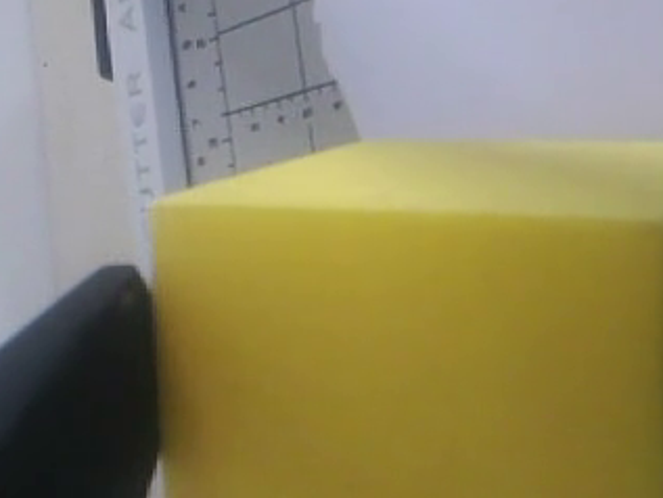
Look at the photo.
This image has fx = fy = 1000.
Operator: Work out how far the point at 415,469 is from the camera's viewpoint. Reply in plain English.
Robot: Relative to the camera, the point at 415,469 sits at a depth of 10.6 centimetres.
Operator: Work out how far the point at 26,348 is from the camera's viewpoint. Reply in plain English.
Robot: Relative to the camera, the point at 26,348 sits at a depth of 10.1 centimetres.
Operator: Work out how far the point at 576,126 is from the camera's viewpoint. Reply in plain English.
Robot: Relative to the camera, the point at 576,126 sits at a depth of 17.4 centimetres.
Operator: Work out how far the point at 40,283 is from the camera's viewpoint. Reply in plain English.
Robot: Relative to the camera, the point at 40,283 sits at a depth of 40.9 centimetres.
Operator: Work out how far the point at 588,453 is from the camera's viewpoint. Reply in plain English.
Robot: Relative to the camera, the point at 588,453 sits at a depth of 9.8 centimetres.
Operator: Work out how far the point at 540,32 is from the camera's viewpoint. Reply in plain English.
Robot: Relative to the camera, the point at 540,32 sits at a depth of 17.7 centimetres.
